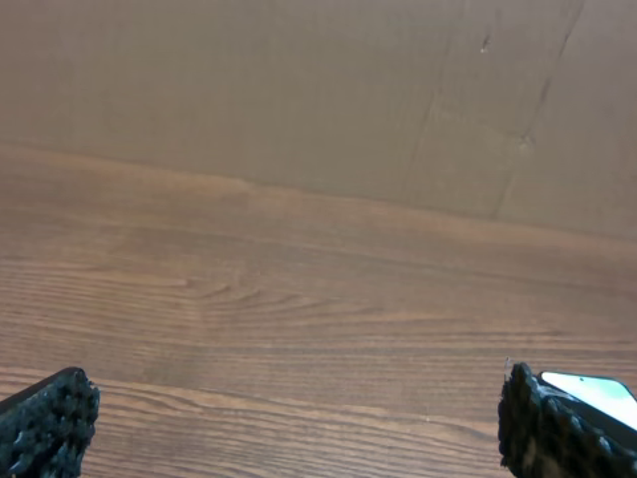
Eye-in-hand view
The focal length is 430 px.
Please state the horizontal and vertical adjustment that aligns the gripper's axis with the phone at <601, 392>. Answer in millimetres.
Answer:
It's 242 mm to the right and 192 mm down in the gripper's frame.
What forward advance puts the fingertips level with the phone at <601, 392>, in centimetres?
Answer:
Approx. 18.7 cm.
